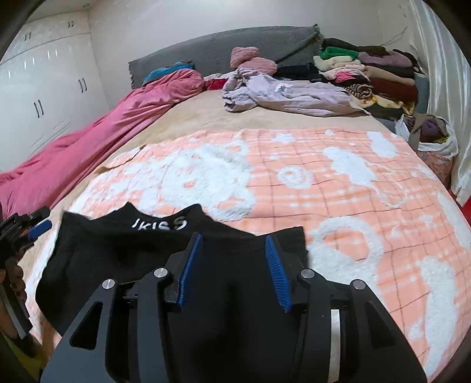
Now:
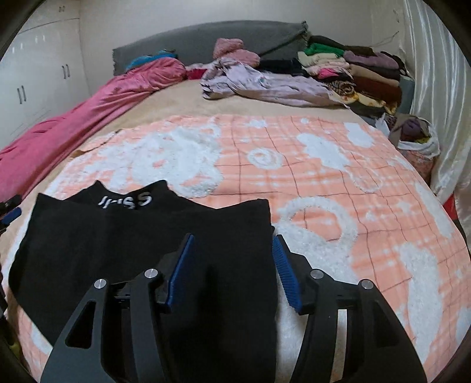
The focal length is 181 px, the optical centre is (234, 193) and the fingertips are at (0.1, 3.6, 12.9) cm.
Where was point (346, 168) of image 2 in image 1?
[372, 184]
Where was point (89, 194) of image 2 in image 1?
[120, 216]
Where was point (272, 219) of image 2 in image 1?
[306, 242]
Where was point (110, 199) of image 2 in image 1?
[143, 222]
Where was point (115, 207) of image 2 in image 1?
[148, 230]
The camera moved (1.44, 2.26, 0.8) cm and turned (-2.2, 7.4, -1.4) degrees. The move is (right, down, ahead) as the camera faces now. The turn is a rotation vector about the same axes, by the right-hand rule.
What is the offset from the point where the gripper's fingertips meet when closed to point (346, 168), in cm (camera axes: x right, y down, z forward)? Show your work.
Match in image 1: (372, 184)
Lens distortion: too large to triangulate
Estimated depth ≈ 27.5 cm
Right of the camera ≈ 19.9 cm
Down from the camera ≈ -4.4 cm
From the fingertips = (right, down, depth) − fingertips = (19.9, -4.4, 27.5) − (0.1, 3.6, 12.9) = (19.8, -8.0, 14.6) cm
Between the fingers? no
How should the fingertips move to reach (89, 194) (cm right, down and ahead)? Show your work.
Match in image 1: (120, 216)
Lens distortion: too large to triangulate
Estimated depth ≈ 22.7 cm
Right of the camera ≈ -23.8 cm
Down from the camera ≈ 0.2 cm
From the fingertips = (right, down, depth) − fingertips = (-23.8, 0.2, 22.7) − (0.1, 3.6, 12.9) = (-23.9, -3.4, 9.8) cm
Between the fingers? no
